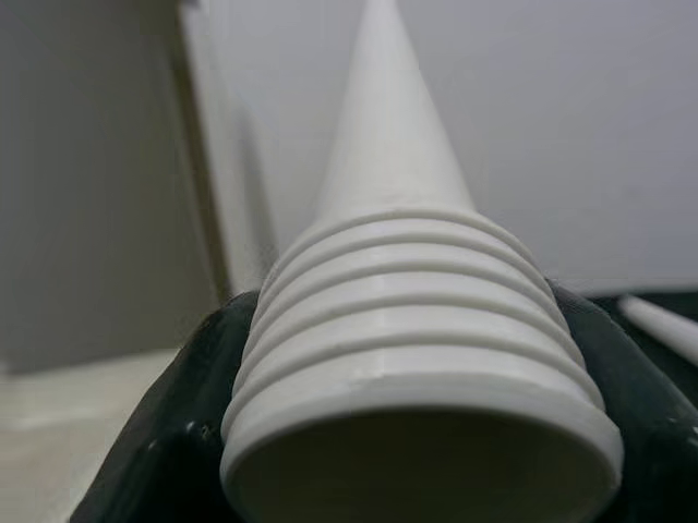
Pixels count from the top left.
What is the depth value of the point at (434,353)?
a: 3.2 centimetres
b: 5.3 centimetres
b
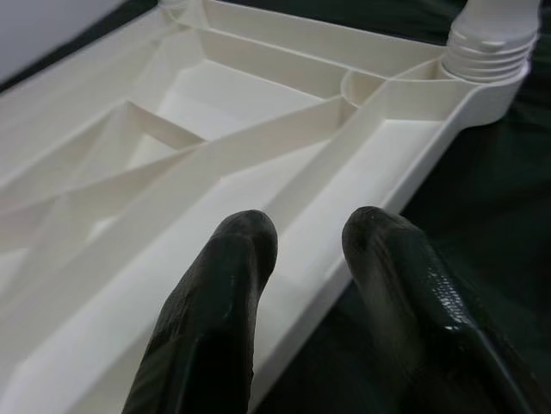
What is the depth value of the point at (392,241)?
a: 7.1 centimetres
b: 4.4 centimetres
a
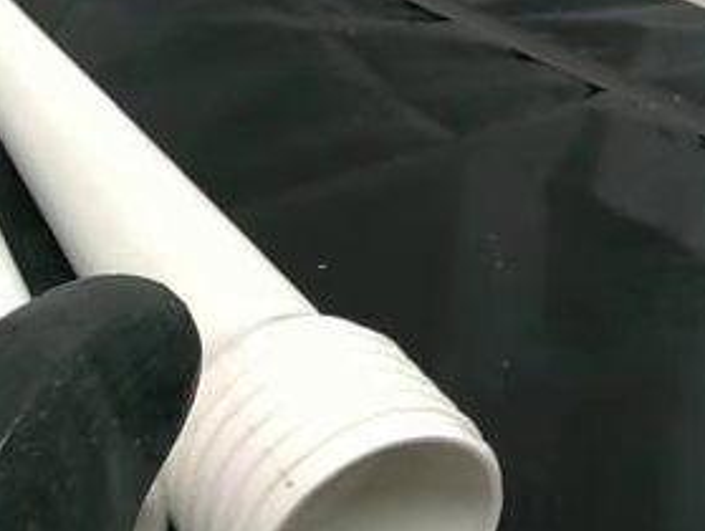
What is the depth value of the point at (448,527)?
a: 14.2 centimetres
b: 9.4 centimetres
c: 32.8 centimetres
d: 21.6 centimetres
a
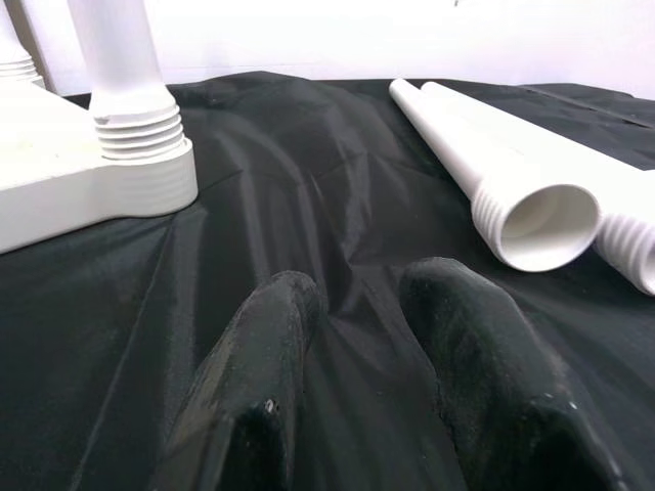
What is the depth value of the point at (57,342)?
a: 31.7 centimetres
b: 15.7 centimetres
b
